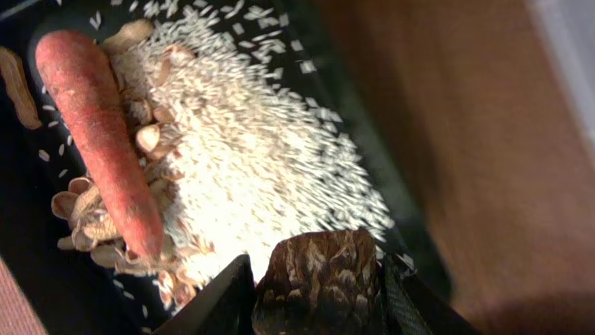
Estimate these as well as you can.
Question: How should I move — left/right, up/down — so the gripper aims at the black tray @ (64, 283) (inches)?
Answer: 5.4 inches to the left, then 2.6 inches down

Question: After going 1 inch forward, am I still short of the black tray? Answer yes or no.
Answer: yes

